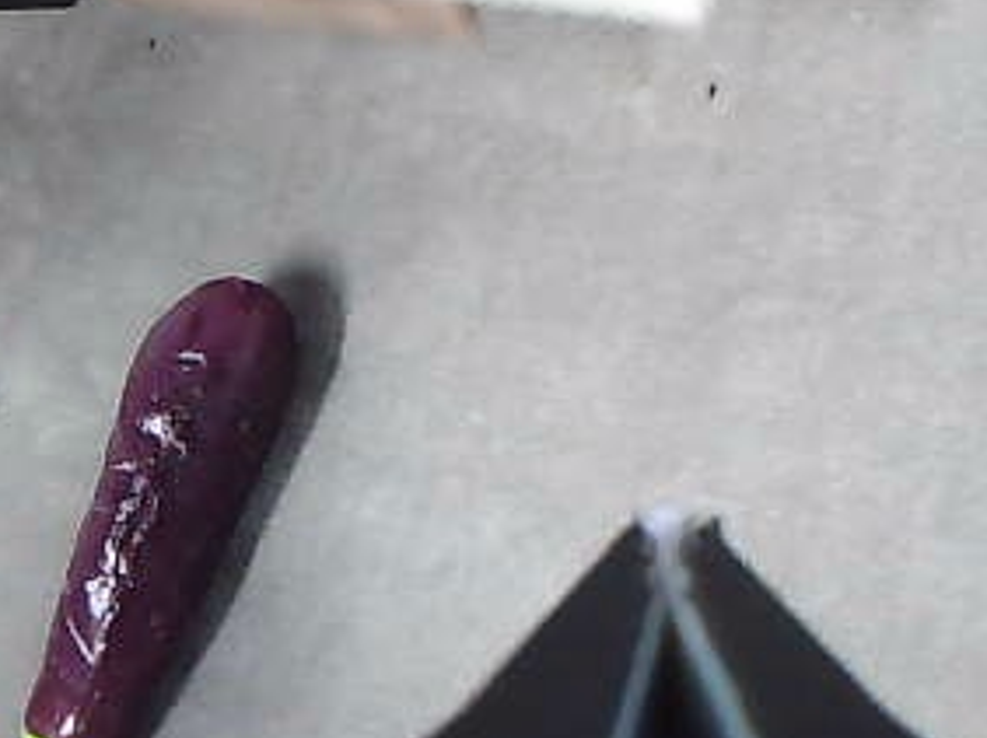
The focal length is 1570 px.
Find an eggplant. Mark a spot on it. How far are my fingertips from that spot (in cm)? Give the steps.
Where the fingertips would meet: at (681, 558), depth ≈ 13.4 cm
Eggplant: at (215, 365), depth ≈ 46.8 cm
Forward = object depth - fingertip depth = 46.8 - 13.4 = 33.4 cm
Right of the fingertips ≈ -13.8 cm
Down from the fingertips ≈ 0.7 cm
Straight-line distance = √(forward² + right² + down²) = √(33.4² + (-13.8)² + 0.7²) = 36.1 cm
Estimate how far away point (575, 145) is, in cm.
48.3
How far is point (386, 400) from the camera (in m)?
0.483
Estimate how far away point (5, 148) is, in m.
0.568
